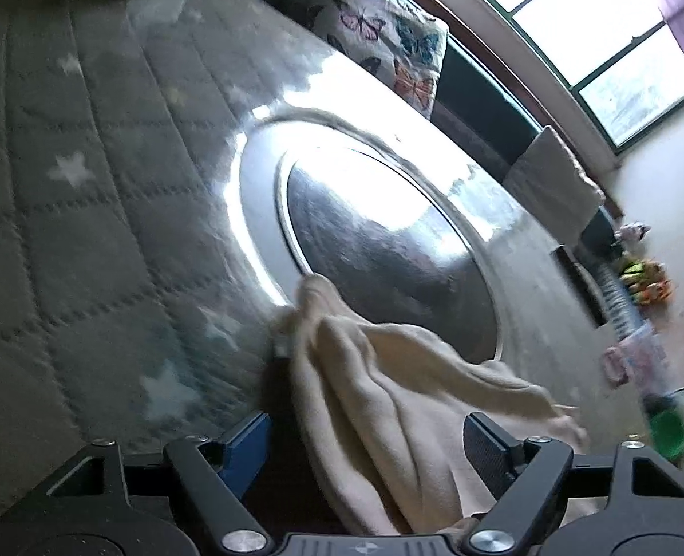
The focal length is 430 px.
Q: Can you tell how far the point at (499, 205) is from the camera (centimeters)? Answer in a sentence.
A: The camera is 59.1 cm from the point at (499, 205).
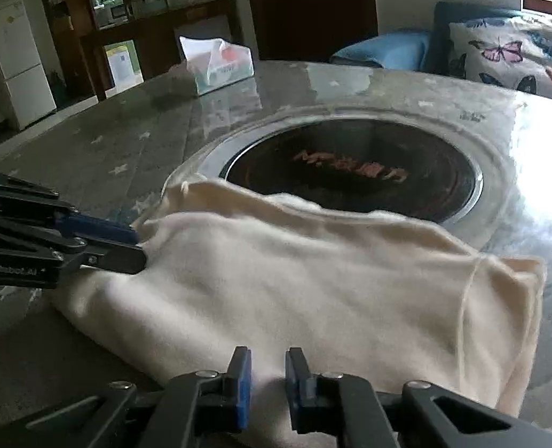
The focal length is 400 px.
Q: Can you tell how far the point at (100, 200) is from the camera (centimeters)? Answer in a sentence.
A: The camera is 36.9 cm from the point at (100, 200).
